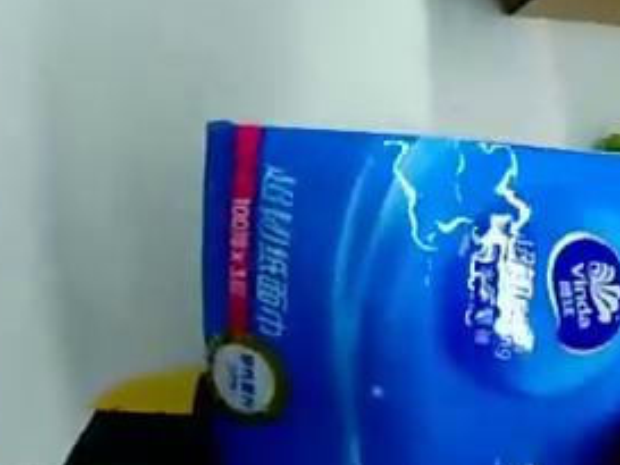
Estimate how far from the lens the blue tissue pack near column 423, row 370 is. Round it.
That's 3 inches.

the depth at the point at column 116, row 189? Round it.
Estimated at 6 inches.

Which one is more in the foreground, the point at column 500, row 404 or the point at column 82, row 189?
That's the point at column 500, row 404.

